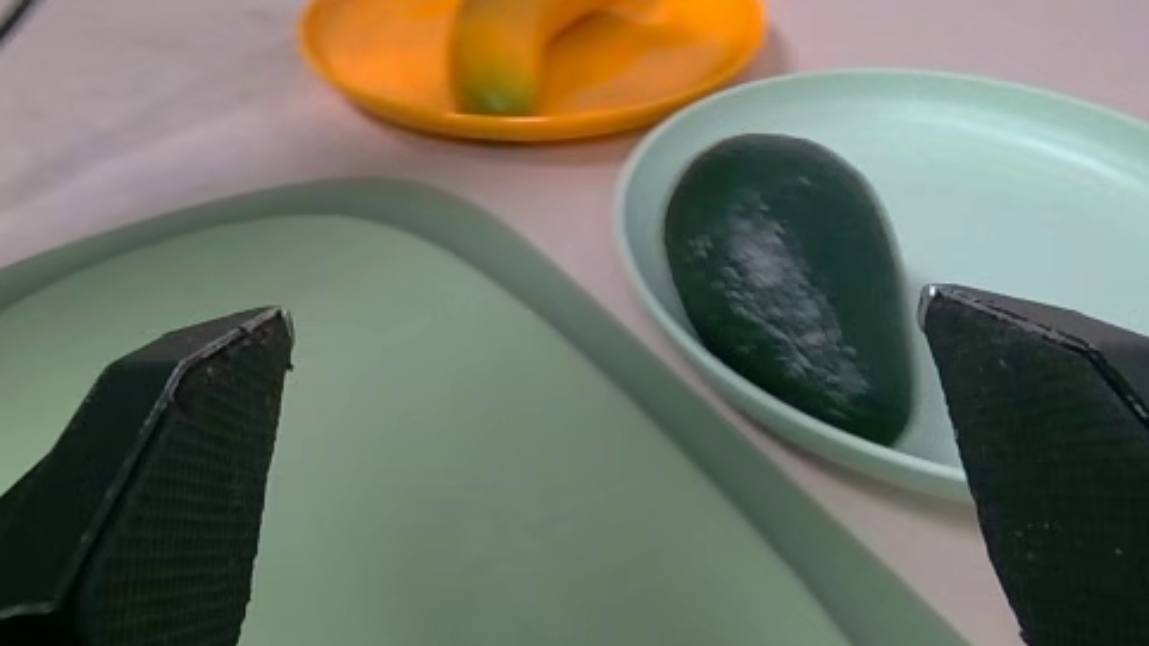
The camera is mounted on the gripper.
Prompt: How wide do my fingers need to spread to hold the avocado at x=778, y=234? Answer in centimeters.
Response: About 6 centimeters.

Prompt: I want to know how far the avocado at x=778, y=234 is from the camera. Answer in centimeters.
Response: About 24 centimeters.

